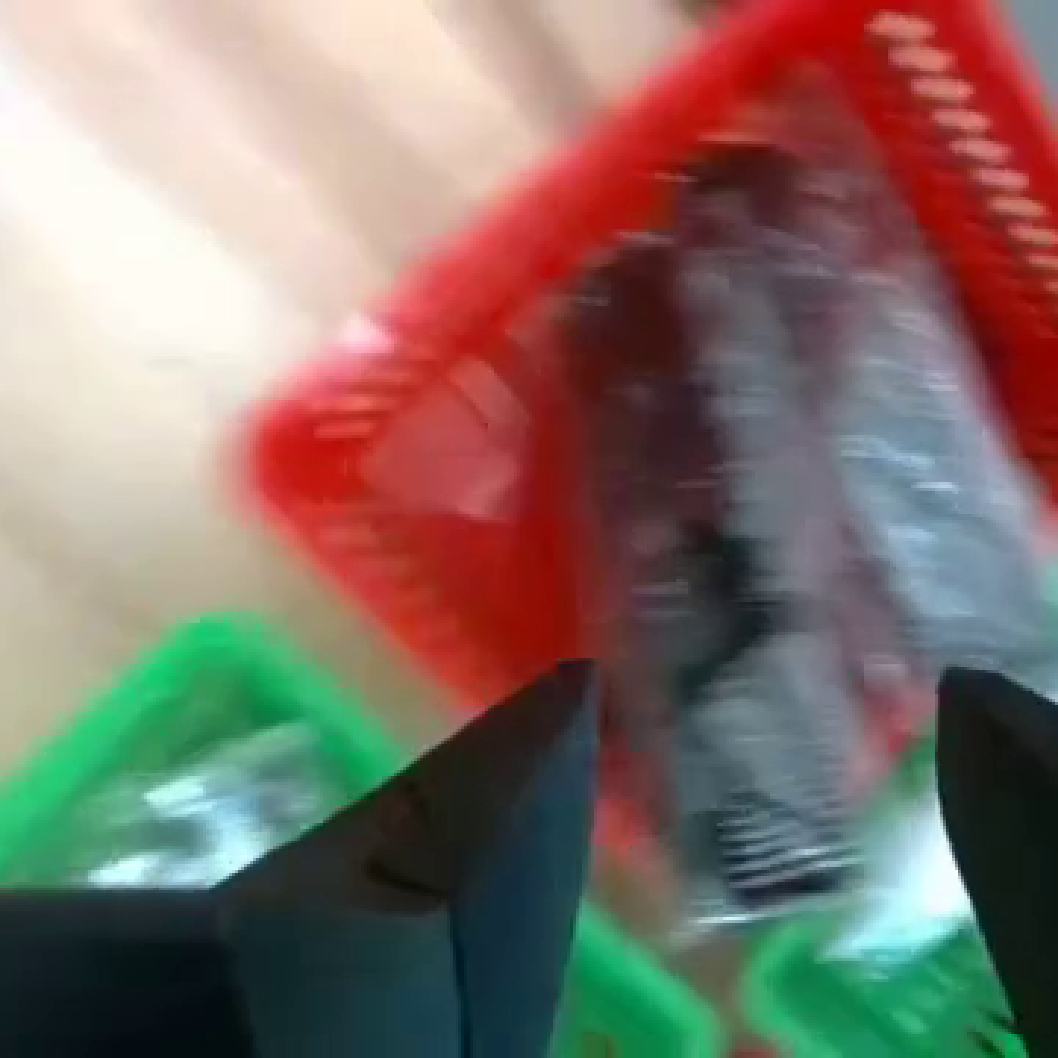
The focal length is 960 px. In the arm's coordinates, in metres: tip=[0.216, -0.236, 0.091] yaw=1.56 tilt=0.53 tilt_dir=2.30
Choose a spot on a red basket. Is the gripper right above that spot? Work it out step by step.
Red basket: pixel (451, 568)
Going straight down, the gripper lands at: (535, 612)
Offset right in the image: about -0.018 m
Offset up in the image: about 0.010 m
Image right, in the arm's axes = (cos(yaw), sin(yaw)) = (cos(1.56), sin(1.56)) = (0.011, 1.000)
Image up, in the arm's axes = (-sin(yaw), cos(yaw)) = (-1.000, 0.011)
Move = offset right * image right + offset up * image up = -0.018 * (0.011, 1.000) + 0.010 * (-1.000, 0.011) = (-0.010, -0.018) m
New position = tip + move = (0.216, -0.236) + (-0.010, -0.018) = (0.206, -0.254) m
Length of the move = sqrt((-0.010)^2 + (-0.018)^2) = 0.021 m
Lined up (within 0.02 m)? 0.021 >= 0.02, so no
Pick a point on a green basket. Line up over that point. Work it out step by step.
Green basket: pixel (633, 1012)
Going straight down, the gripper lands at: (535, 612)
Offset right in the image: about 0.005 m
Offset up in the image: about -0.064 m
Image right, in the arm's axes = (cos(yaw), sin(yaw)) = (cos(1.56), sin(1.56)) = (0.011, 1.000)
Image up, in the arm's axes = (-sin(yaw), cos(yaw)) = (-1.000, 0.011)
Move = offset right * image right + offset up * image up = 0.005 * (0.011, 1.000) + (-0.064) * (-1.000, 0.011) = (0.064, 0.004) m
New position = tip + move = (0.216, -0.236) + (0.064, 0.004) = (0.280, -0.232) m
Length of the move = sqrt(0.064^2 + 0.004^2) = 0.064 m
Lined up before the move (within 0.02 m)? 0.064 >= 0.02, so no
